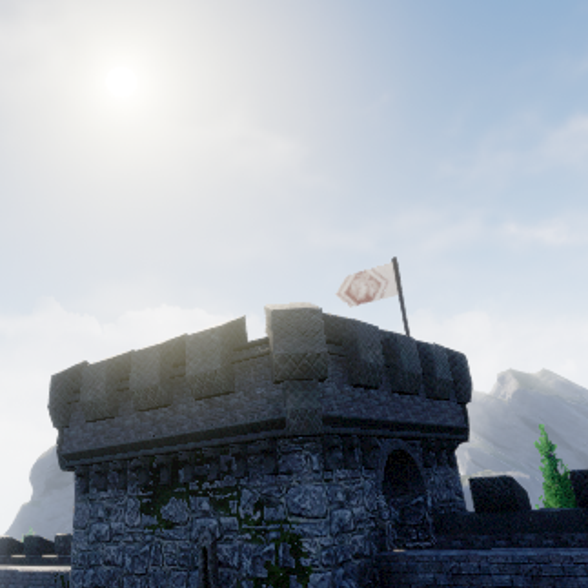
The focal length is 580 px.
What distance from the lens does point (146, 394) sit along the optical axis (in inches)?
706

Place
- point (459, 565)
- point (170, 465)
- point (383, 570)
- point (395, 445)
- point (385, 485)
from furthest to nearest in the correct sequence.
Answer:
point (385, 485) → point (395, 445) → point (170, 465) → point (383, 570) → point (459, 565)

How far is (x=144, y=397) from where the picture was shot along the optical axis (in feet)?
59.0

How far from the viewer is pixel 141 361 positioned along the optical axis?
1824cm

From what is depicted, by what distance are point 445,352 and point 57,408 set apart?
14.0 meters

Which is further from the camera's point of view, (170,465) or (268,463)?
(170,465)

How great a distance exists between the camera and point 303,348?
15315mm

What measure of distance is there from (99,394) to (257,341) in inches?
250

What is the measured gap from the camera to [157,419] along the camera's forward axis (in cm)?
1803

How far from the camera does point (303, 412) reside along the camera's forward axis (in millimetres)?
15171

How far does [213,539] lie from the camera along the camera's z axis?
54.0ft

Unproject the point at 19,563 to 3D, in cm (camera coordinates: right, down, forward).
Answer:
(-1494, 1435, 3239)

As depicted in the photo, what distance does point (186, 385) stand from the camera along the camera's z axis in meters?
17.6

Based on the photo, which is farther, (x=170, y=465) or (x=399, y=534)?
(x=399, y=534)

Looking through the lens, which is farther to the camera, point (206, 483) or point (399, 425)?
point (399, 425)

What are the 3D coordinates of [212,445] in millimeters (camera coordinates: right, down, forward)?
(-2359, 4122, 16659)

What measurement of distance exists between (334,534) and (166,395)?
236 inches

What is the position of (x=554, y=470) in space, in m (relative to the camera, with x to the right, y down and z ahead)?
(9.99, 6.74, 24.63)

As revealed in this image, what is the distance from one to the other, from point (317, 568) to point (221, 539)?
9.77ft

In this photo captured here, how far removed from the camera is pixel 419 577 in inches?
631

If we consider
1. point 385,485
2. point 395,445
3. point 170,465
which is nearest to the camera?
point 170,465

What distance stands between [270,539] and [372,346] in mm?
5814

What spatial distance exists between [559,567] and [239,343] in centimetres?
919
